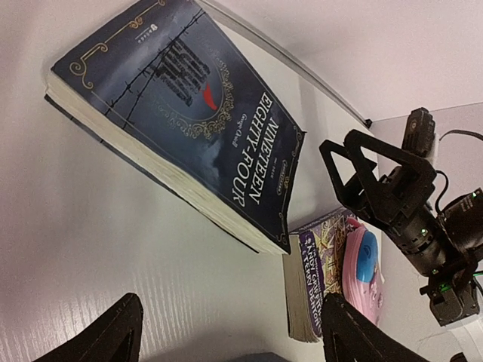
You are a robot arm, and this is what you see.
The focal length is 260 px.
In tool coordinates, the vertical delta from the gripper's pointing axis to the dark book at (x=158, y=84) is 7.5 cm up.
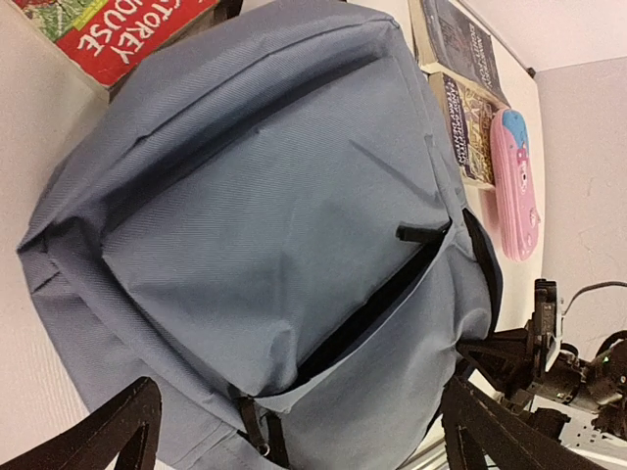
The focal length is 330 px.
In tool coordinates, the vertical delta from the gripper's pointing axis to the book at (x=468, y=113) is 6.0 cm up.
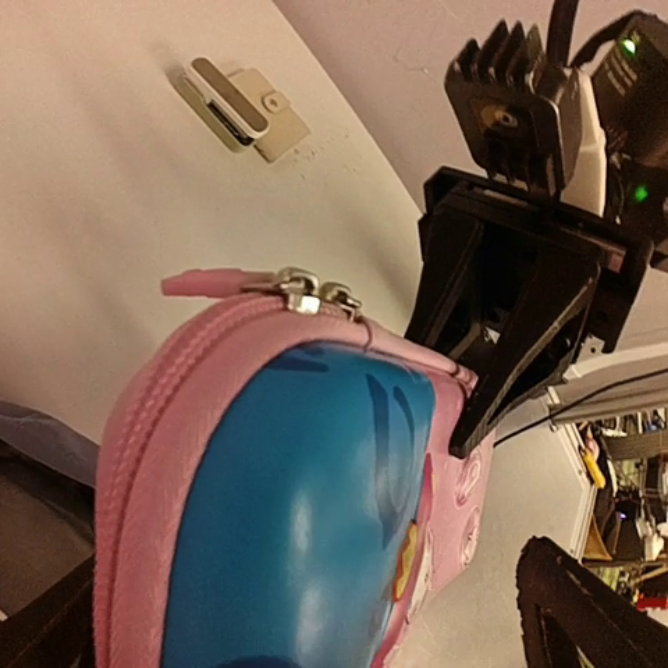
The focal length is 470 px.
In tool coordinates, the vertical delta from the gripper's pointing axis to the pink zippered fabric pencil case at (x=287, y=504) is 4.0 cm up.
